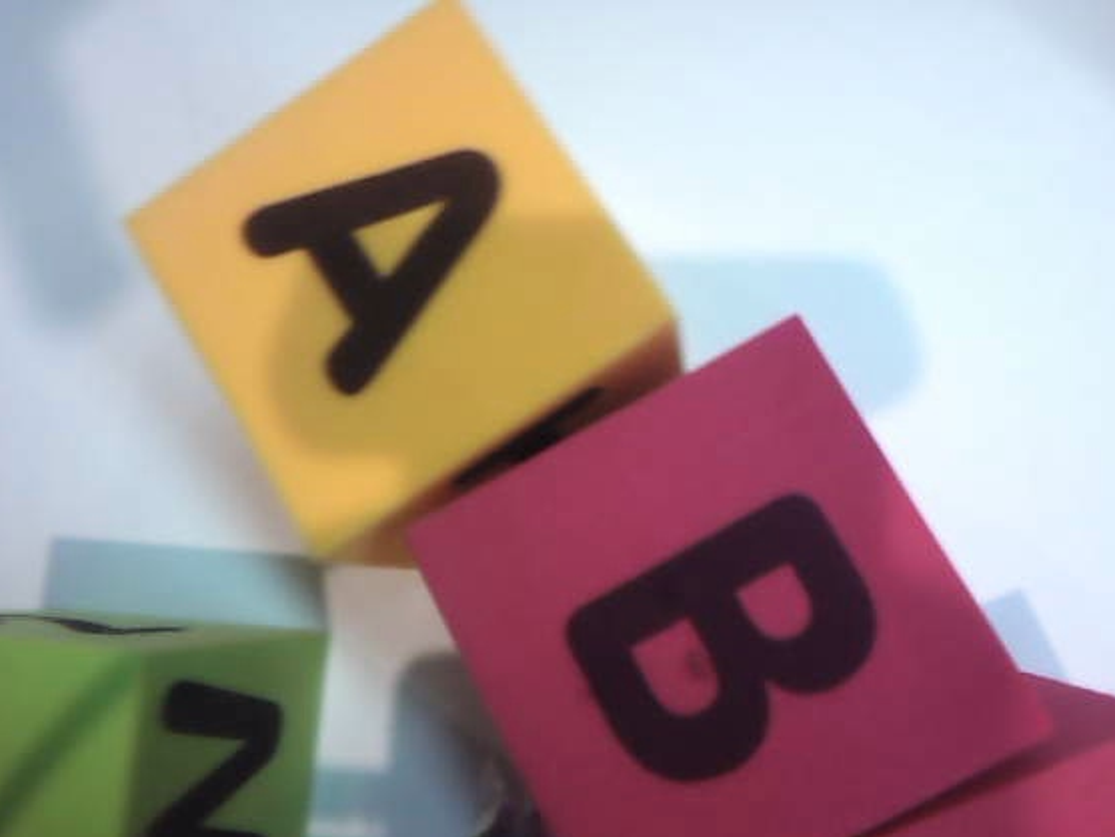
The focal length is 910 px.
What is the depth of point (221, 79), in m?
0.17
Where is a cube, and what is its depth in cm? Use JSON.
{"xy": [733, 659], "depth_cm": 9.2}
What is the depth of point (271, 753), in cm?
13.8
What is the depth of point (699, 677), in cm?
9.3
